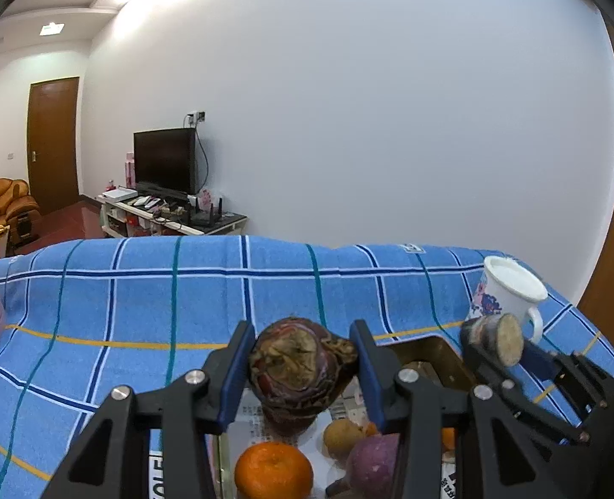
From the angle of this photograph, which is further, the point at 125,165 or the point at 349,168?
the point at 125,165

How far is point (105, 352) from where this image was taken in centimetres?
18.4

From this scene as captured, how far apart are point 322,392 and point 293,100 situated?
1.398 meters

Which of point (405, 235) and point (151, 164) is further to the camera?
point (151, 164)

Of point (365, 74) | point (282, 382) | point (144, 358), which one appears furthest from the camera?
point (365, 74)

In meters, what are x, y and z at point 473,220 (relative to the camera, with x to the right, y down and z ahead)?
(0.762, -0.143, 1.007)

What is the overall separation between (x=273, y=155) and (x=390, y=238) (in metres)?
0.760

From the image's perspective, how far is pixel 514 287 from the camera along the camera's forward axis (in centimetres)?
21.1

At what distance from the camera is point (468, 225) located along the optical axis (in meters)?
1.027

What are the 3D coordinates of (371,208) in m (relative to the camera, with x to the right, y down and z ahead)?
(0.310, -0.199, 1.222)

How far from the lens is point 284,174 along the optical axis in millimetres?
1367

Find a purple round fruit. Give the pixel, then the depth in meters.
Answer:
(373, 466), 0.100 meters

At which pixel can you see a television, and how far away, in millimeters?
[165, 161], 1552 millimeters

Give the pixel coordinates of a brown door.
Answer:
[52, 141]

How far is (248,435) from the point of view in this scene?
15.0cm

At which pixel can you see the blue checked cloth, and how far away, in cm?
(139,294), 23.2 cm

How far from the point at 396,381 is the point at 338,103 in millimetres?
1291

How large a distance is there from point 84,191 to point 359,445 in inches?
173.83

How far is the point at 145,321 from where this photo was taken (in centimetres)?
22.1

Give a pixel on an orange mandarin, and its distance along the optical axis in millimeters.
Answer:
[273, 475], 98 millimeters

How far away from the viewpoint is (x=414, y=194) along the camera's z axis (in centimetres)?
110.7

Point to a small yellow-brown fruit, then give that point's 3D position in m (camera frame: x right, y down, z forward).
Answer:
(343, 438), at (0.025, 0.125, 0.137)

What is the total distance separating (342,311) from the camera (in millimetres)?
279
